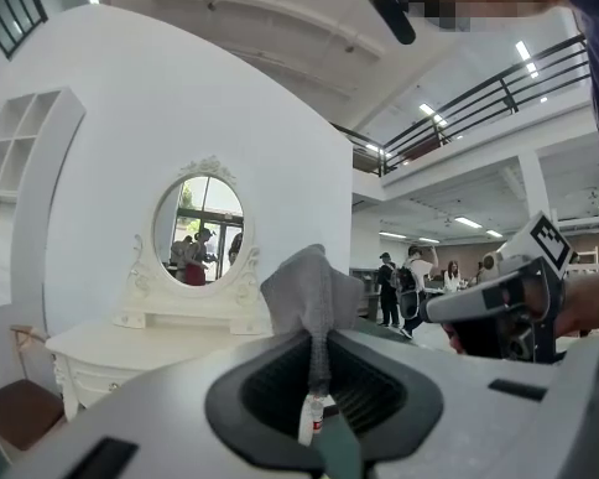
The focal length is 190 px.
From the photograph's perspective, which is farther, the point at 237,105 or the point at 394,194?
the point at 394,194

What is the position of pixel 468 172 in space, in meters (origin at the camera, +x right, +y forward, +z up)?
(2.002, 1.659, 0.823)

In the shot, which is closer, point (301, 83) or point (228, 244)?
point (228, 244)

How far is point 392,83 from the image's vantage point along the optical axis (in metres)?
2.996

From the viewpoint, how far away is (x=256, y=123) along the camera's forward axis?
101.7 centimetres

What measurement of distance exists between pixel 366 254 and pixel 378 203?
5.241 feet

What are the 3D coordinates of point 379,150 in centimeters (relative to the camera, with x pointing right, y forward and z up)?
(161.6, 343.0, 185.8)

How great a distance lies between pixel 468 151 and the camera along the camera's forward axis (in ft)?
5.246

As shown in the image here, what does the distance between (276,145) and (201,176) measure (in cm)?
46.5

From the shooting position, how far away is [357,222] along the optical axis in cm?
464.0

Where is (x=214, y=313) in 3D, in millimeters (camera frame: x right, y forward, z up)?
(-395, 798, -340)

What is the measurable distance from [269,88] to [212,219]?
3.179ft

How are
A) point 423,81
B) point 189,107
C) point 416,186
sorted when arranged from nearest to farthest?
point 189,107
point 416,186
point 423,81

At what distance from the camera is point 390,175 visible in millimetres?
3004

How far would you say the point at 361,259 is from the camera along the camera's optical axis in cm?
455.8

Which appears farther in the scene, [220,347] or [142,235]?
[142,235]

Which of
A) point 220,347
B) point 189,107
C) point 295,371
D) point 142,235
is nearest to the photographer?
point 295,371

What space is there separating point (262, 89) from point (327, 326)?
1.453m

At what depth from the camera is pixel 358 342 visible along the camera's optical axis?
0.084m

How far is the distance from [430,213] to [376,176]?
1.899 metres

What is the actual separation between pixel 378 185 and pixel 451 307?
3.572 metres

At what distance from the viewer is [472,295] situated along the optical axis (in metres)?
0.114

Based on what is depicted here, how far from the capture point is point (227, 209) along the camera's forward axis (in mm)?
954
